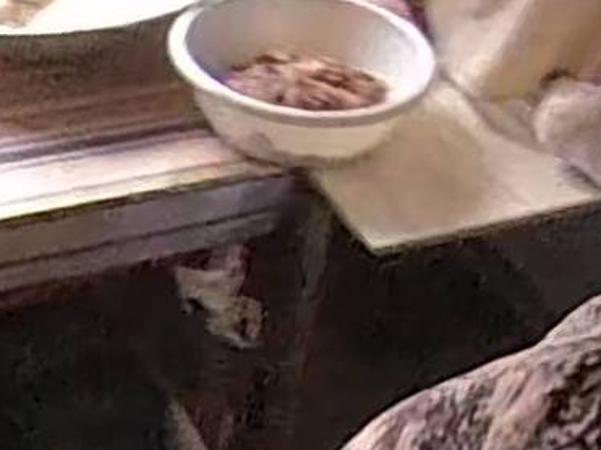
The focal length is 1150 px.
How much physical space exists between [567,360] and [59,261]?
2.874 ft

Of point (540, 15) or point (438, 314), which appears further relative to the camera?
point (438, 314)

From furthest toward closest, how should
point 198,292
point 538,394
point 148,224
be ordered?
point 198,292, point 148,224, point 538,394

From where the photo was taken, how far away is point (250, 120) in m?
1.060

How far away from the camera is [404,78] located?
44.86 inches

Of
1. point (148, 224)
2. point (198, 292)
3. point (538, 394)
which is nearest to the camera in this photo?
point (538, 394)

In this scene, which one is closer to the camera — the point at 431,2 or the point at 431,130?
the point at 431,130

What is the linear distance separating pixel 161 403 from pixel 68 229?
0.302 meters

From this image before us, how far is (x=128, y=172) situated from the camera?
3.562 feet

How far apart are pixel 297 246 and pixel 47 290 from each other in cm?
26.8

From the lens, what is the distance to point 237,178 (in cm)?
110.2

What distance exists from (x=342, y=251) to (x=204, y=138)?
0.210 m

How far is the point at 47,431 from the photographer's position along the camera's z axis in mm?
1242

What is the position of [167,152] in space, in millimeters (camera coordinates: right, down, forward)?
(-130, -70, 1113)

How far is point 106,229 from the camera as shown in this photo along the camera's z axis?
42.03 inches

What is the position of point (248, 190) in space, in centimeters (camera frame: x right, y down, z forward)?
(-5.0, -3.4, 110.8)

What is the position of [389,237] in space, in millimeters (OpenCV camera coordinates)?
(79, 11, 1041)

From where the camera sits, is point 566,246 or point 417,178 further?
point 566,246

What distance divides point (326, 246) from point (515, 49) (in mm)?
279

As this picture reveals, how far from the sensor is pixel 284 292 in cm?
124.4

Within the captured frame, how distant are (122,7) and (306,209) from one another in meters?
0.318

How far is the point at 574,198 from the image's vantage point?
1.125m

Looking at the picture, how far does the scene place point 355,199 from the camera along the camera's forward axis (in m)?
1.060
